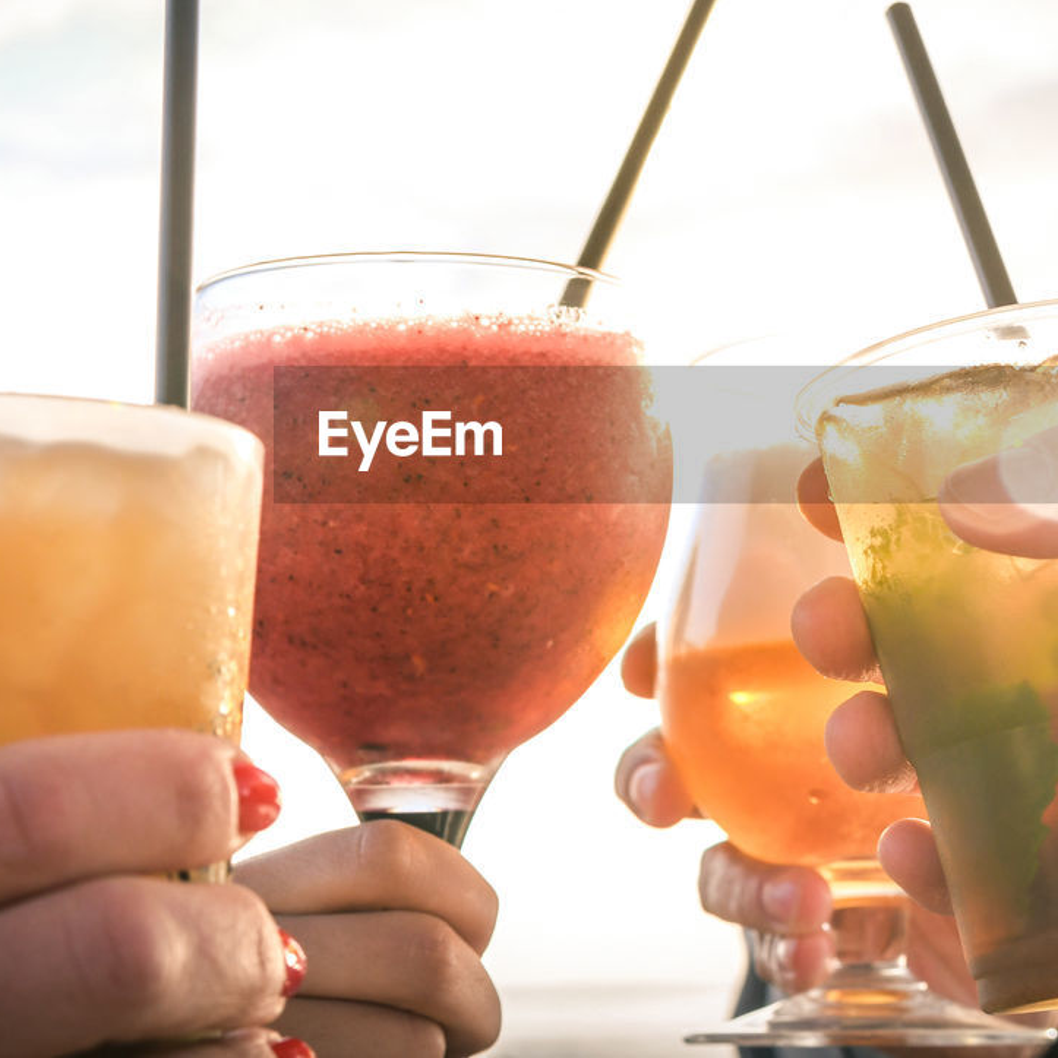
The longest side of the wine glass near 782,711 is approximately 16.6cm.
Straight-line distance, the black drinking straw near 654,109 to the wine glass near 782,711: 14.3cm.
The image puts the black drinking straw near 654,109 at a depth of 38.1cm.
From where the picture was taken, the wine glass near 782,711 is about 43.8cm away.
